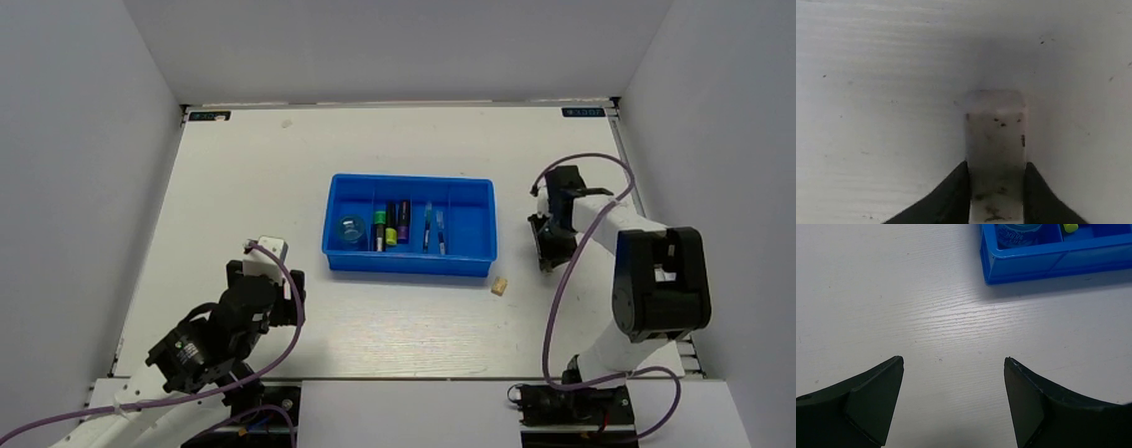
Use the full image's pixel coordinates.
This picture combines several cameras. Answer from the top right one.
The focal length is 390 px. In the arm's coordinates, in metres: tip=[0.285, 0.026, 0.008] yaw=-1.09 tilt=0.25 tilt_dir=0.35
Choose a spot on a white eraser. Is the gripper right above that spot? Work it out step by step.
White eraser: pixel (995, 132)
Where the gripper would land: (997, 171)
Offset right in the picture ≈ 0.000 m
Offset up in the picture ≈ 0.027 m
Picture right, in the arm's axes = (cos(yaw), sin(yaw)) = (cos(-1.09), sin(-1.09)) = (0.462, -0.887)
Picture up, in the arm's axes = (-sin(yaw), cos(yaw)) = (0.887, 0.462)
Move = offset right × picture right + offset up × picture up = 0.000 × (0.462, -0.887) + 0.027 × (0.887, 0.462) = (0.024, 0.012) m
New position = tip + move = (0.285, 0.026) + (0.024, 0.012) = (0.309, 0.038) m
Distance to move = √(0.024² + 0.012²) = 0.027 m
Lined up (within 0.02 m)? 0.027 ≥ 0.02, so no
